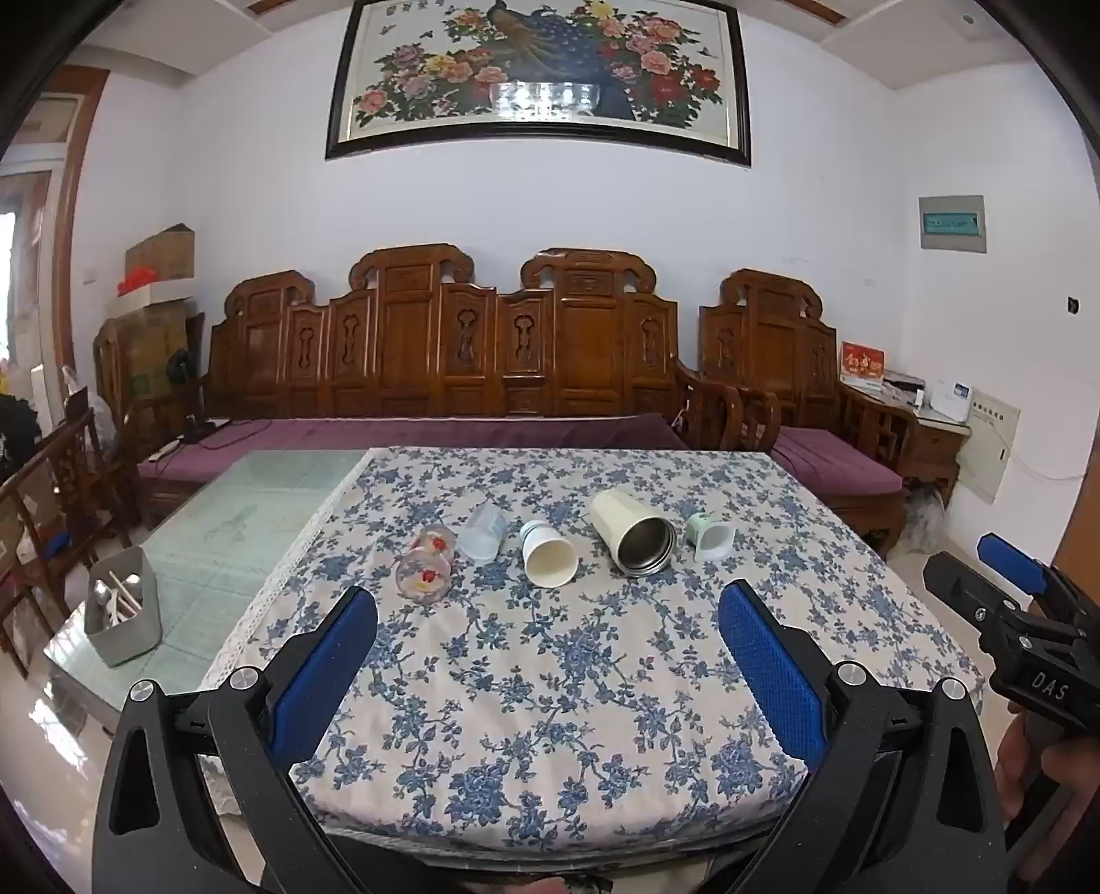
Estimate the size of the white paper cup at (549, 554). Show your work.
True size ~ 8.7 cm
Edge pixels: (545, 521), (554, 586)
Size in pixels = sqrt((554 - 545)**2 + (586 - 521)**2) = 66 px
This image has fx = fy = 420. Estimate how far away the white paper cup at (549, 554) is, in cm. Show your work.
Depth = focal length * true size / size in pixels = 420 * 8.7 / 66 = 55.4 cm
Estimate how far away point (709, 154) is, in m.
1.303
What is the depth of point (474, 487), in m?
0.789
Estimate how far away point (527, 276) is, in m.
1.495
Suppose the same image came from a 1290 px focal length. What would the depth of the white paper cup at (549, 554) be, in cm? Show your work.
Depth = focal length * true size / size in pixels = 1290 * 8.7 / 66 = 170.0 cm
